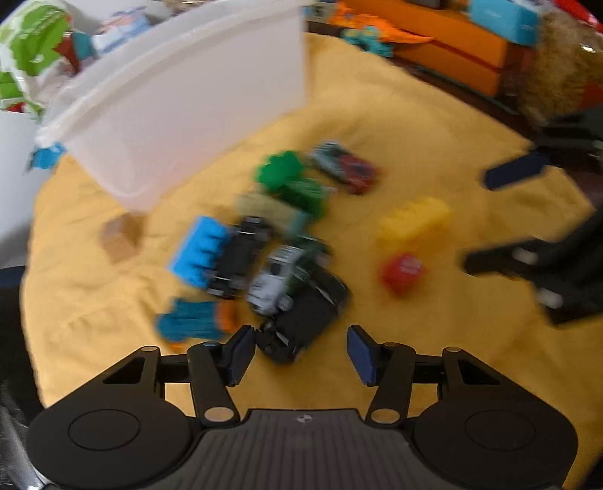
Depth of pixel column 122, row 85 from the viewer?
About 13.1 cm
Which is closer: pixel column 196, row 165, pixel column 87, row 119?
Pixel column 87, row 119
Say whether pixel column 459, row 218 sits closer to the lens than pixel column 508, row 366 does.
No
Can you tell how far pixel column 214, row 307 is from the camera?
About 16.9 cm
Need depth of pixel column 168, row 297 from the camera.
About 19.4 cm
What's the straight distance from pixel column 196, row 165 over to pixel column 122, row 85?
About 11.8 cm
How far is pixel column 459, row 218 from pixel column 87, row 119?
About 28.3 cm
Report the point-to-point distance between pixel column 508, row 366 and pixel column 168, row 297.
About 24.2 cm
